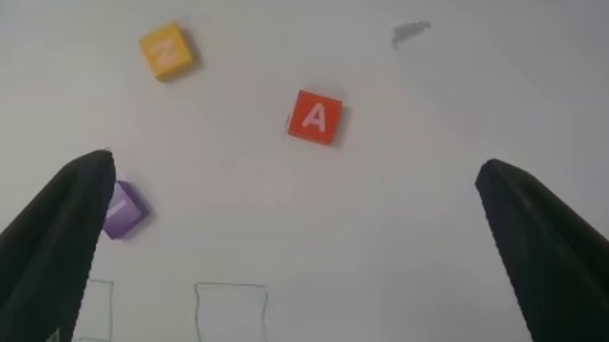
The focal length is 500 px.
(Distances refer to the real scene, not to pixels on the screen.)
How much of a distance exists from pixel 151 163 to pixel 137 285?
0.285 feet

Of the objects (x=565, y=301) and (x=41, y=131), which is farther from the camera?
(x=41, y=131)

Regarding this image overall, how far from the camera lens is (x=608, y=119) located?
35.4 cm

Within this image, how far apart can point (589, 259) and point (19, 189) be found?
1.178 ft

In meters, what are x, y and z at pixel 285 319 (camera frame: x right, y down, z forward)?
(-0.014, 0.103, 0.337)

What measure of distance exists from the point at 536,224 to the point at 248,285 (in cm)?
26.4

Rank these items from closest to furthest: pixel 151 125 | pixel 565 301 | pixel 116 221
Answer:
pixel 565 301 < pixel 116 221 < pixel 151 125

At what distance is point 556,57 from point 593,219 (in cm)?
11.3

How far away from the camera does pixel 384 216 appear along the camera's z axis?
1.132 ft

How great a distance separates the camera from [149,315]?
1.099 ft

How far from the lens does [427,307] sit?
340mm

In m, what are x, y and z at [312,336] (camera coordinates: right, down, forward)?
(0.005, 0.114, 0.336)

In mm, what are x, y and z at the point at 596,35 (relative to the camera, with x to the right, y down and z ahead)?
(197, -92, 359)

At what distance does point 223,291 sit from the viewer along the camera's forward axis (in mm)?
338

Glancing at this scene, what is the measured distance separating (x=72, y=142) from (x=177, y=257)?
0.114 m

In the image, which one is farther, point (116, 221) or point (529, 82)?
point (529, 82)

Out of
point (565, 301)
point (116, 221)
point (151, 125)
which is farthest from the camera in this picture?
point (151, 125)

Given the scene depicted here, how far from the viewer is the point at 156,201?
34.2 centimetres

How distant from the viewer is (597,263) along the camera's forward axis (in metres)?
0.089

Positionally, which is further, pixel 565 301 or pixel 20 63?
pixel 20 63

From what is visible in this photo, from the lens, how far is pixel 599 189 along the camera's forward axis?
35.0 cm

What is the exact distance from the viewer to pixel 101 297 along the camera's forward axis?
0.335 metres

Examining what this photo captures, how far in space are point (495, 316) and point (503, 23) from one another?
0.201 meters
